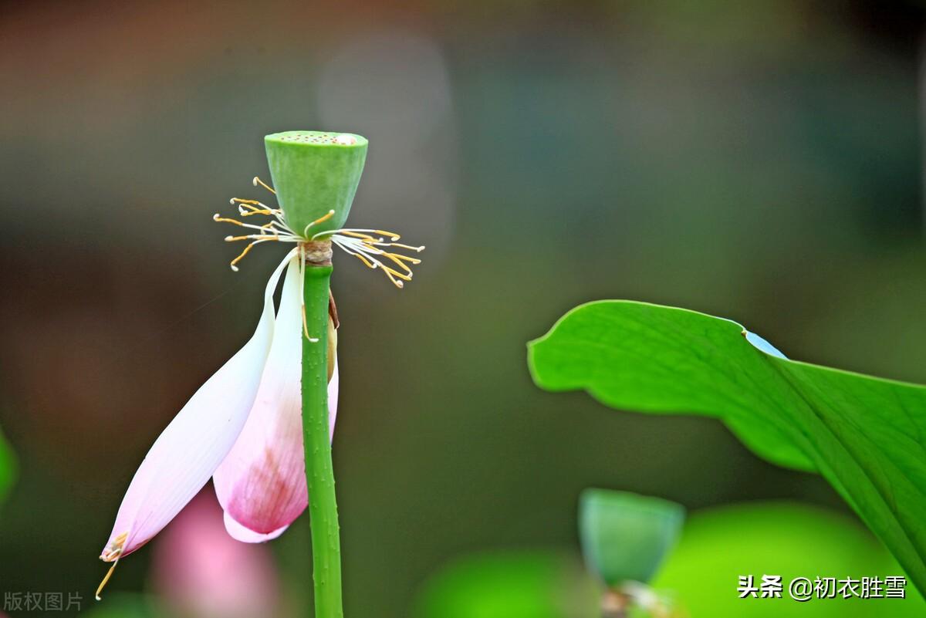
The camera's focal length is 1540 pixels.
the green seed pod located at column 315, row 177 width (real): 3.4 cm
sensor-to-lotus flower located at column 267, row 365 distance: 52.1 cm
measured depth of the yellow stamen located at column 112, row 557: 49.5 cm
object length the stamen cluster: 7.6 cm
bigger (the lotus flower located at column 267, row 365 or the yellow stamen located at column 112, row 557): the lotus flower
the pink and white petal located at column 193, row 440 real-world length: 11.3 cm
